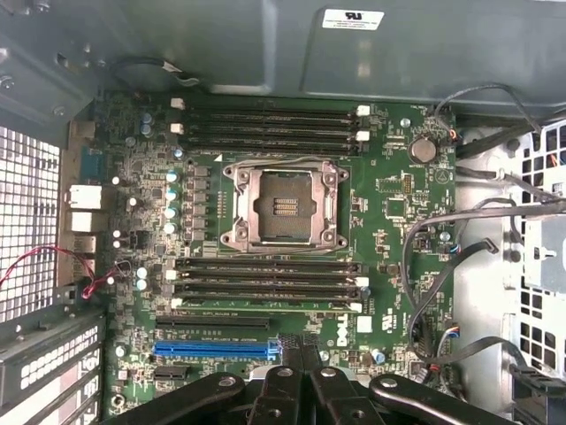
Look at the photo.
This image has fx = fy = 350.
[request] Please report the distance between the lens and point (x=279, y=305). [centimeters] No need to be exact. Write numbers in words.
[reply] twenty-nine centimetres
[request] How far are point (x=523, y=308) and the ram located at (x=266, y=304) from each other? [centimeters] No need to be exact. Write numbers in words.
[reply] twenty-two centimetres
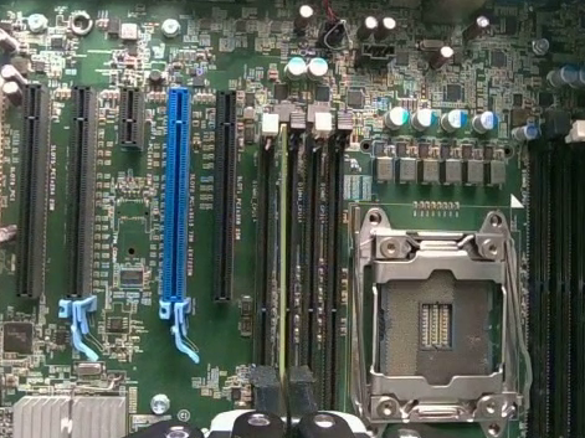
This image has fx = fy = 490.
[request] Please report the distance between the lens and the motherboard located at (x=457, y=58). [centimeters] No need to be exact. Write numbers in words.
[reply] twenty-three centimetres
[request] How far are the CPU socket located at (x=435, y=324) and point (x=34, y=354) from each other? [centimeters] No need to be exact. Write numbers in words.
[reply] eighteen centimetres
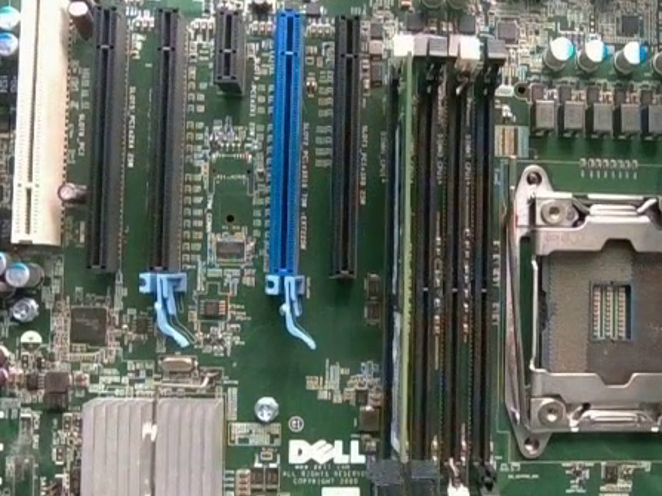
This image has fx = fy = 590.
[request] Please report the distance between the lens and the processor socket located at (x=616, y=304). [centimeters] No need to be exact. Write numbers in words.
[reply] twenty centimetres
[request] How far are the processor socket located at (x=616, y=304) and point (x=22, y=403) from each other? [centimeters] No need to be exact. Write numbers in words.
[reply] twenty-one centimetres
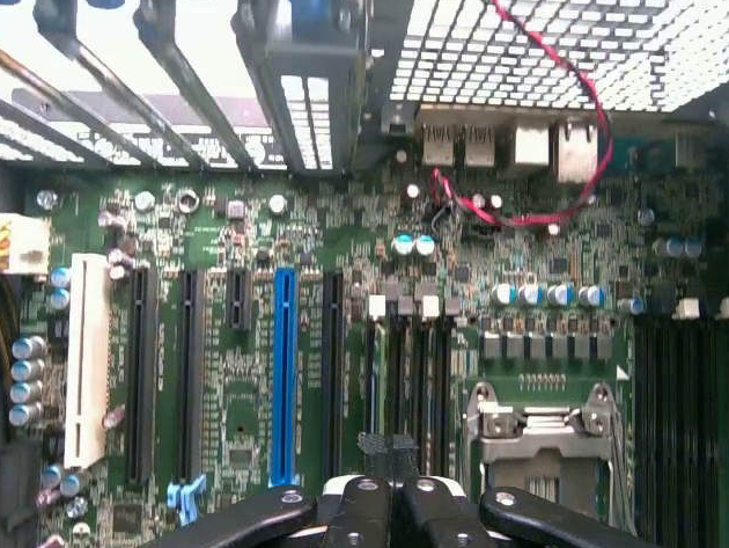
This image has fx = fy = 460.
[request] Please report the distance between the lens and point (x=281, y=234). [centimeters] No need to be exact. Write numbers in words.
[reply] twenty centimetres
[request] How far are the silver processor socket located at (x=539, y=424) and point (x=281, y=234) from each other? [centimeters] No need to be exact. Write numbers in words.
[reply] fourteen centimetres
